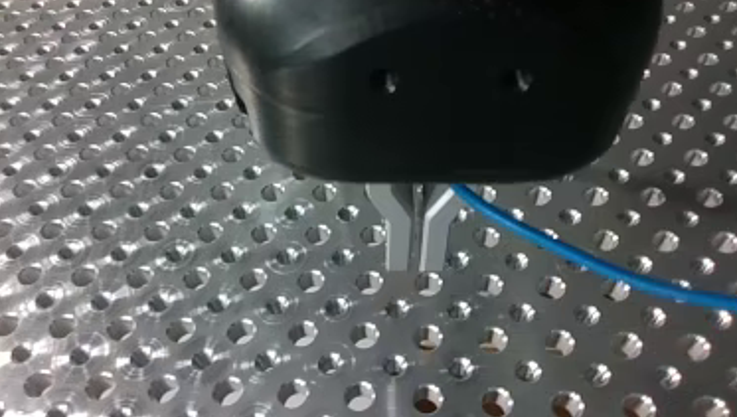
Would you say point (714, 6) is behind point (546, 208), depth-wise, from the camera's view? Reply YES or NO.
=> YES
farther from camera: point (332, 238) or point (117, 396)?
=> point (332, 238)
Looking at this photo, what's the depth of point (372, 364)?
=> 18.5 cm
Calculate the distance from point (332, 238) to point (168, 331).
=> 6.4 cm
What's the z-distance of point (360, 321) from the camera?
=> 19.4 cm
Point (168, 331) — depth?
=> 19.8 cm
Please compute the straight-line distance between point (546, 208) and point (372, 364).
=> 8.7 cm
